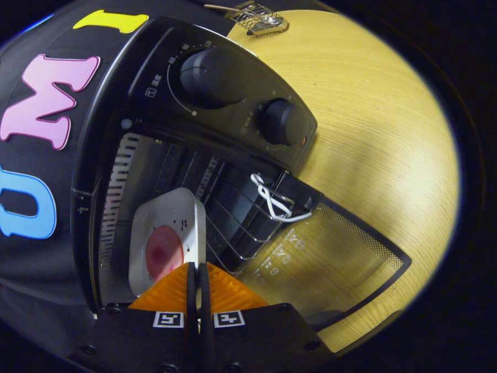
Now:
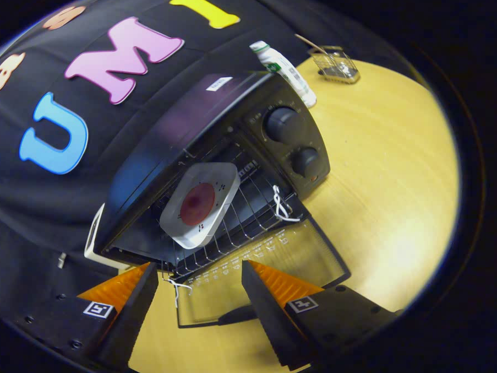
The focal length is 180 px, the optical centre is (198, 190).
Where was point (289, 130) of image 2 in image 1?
[224, 81]
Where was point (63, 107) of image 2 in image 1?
[15, 172]
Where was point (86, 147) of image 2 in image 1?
[55, 204]
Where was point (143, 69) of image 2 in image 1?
[71, 101]
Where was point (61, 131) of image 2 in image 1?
[25, 197]
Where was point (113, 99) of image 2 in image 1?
[56, 146]
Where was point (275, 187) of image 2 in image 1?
[254, 176]
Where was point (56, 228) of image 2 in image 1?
[73, 288]
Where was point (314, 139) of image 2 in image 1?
[276, 86]
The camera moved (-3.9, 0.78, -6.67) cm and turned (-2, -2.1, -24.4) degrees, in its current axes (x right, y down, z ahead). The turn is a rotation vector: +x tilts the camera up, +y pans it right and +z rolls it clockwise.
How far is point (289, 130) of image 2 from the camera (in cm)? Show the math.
Same point in image 1: (224, 81)
Lens distortion: too large to triangulate
Depth by eye ≈ 13.4 cm
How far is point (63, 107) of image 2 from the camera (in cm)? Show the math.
Same point in image 1: (15, 172)
Lens distortion: too large to triangulate
Depth by eye ≈ 45.7 cm
